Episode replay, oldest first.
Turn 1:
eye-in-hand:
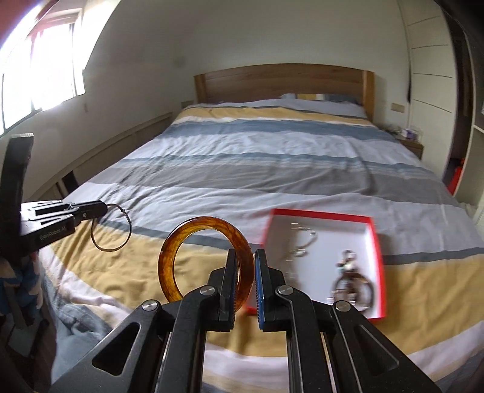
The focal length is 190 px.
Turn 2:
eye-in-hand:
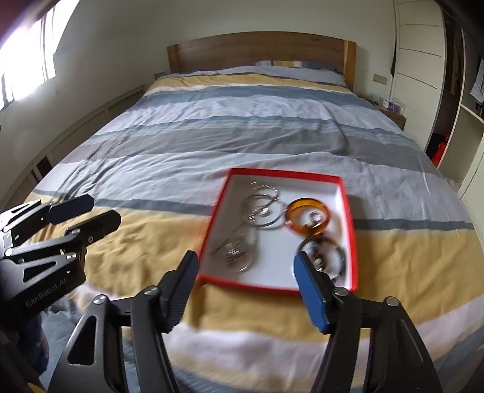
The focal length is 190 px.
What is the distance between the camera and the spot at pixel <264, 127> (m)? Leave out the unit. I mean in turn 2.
0.533

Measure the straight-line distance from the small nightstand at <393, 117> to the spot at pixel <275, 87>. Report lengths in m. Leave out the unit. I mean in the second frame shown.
1.162

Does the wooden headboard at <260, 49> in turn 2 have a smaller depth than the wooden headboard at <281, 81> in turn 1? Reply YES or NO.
YES

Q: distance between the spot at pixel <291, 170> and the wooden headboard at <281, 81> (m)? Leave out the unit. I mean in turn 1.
1.427

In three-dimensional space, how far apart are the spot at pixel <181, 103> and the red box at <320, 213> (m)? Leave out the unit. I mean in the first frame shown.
2.223

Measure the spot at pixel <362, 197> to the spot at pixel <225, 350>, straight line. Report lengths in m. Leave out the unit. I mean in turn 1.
0.434

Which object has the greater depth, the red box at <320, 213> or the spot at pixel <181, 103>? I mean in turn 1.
spot at pixel <181, 103>

